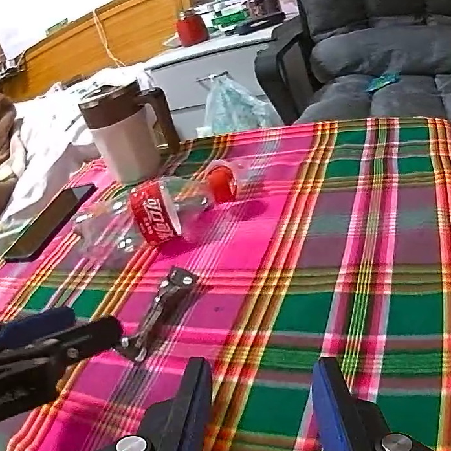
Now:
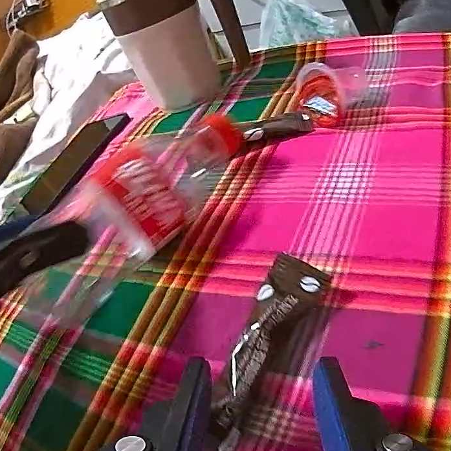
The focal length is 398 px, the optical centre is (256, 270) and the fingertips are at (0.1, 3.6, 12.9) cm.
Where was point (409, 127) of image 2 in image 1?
[270, 194]
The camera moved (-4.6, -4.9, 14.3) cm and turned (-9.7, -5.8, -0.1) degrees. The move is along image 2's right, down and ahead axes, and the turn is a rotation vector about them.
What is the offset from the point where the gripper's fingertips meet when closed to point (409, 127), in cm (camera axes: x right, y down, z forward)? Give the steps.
Same point in image 1: (270, 194)
Lens distortion: too large to triangulate
Depth by eye ≈ 22.6 cm
Right of the camera ≈ 9.7 cm
Down from the camera ≈ -9.0 cm
From the fingertips = (right, down, depth) - fingertips = (9.7, -9.0, 22.6) - (0.1, 3.6, 12.9) = (9.6, -12.6, 9.7) cm
Between the fingers? no
